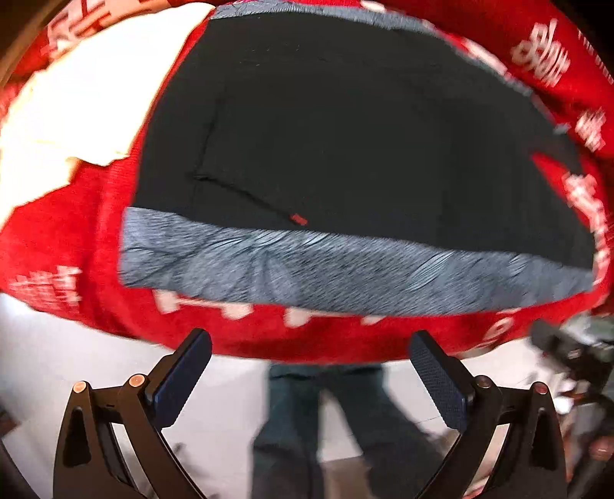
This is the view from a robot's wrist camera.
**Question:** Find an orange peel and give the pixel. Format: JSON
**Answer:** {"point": null}

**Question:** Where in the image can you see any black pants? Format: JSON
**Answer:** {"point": [345, 127]}

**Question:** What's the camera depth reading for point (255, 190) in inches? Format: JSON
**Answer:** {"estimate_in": 4.2}

